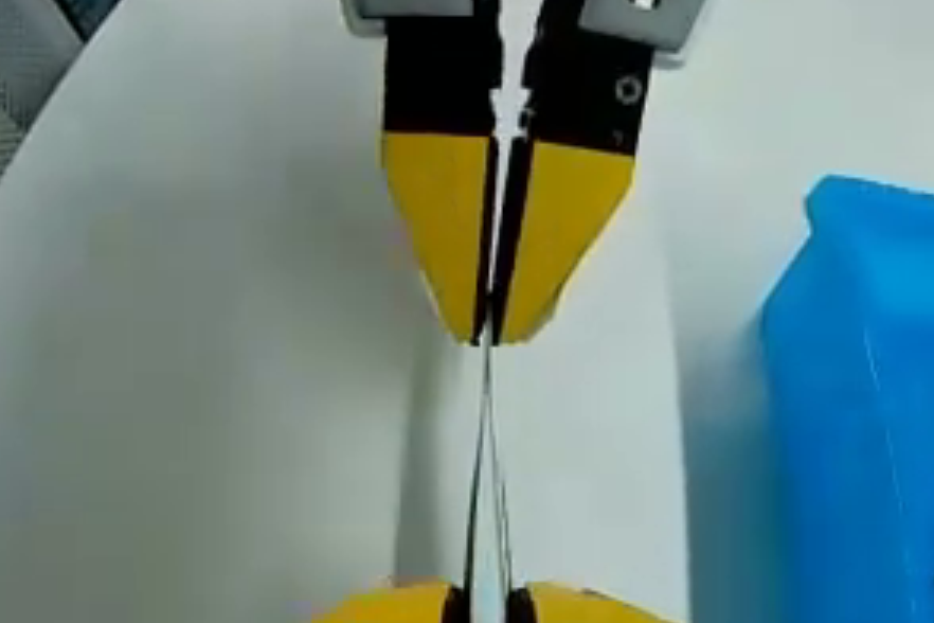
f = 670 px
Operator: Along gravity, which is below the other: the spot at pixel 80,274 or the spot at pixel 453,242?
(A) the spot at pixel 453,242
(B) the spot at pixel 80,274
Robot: (B)
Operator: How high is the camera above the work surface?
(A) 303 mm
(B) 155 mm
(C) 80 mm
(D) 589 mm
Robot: (B)
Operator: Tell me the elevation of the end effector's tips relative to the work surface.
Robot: 18 mm
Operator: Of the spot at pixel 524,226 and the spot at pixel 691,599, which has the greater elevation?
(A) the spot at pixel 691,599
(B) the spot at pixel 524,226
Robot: (B)
